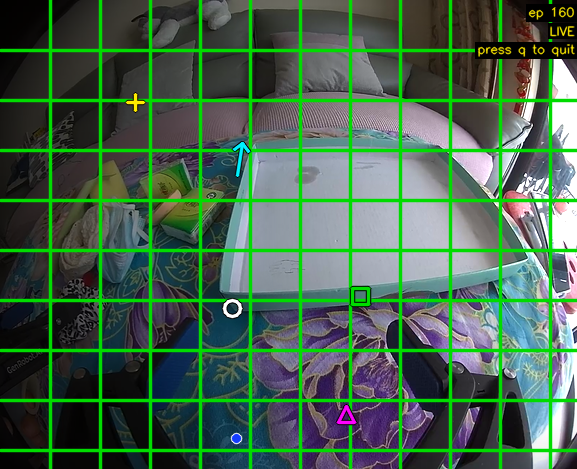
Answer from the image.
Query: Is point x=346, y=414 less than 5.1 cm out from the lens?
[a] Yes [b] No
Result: [b] No
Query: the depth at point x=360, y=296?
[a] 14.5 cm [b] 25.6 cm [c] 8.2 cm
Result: [a] 14.5 cm
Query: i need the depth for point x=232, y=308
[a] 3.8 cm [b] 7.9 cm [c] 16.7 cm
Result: [c] 16.7 cm
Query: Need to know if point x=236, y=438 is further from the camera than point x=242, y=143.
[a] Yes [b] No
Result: [b] No
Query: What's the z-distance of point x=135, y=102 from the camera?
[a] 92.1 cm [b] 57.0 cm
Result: [b] 57.0 cm
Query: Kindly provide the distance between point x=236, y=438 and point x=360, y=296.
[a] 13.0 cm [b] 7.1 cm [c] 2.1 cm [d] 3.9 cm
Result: [a] 13.0 cm
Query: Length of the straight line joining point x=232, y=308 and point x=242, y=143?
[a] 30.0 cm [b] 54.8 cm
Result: [a] 30.0 cm
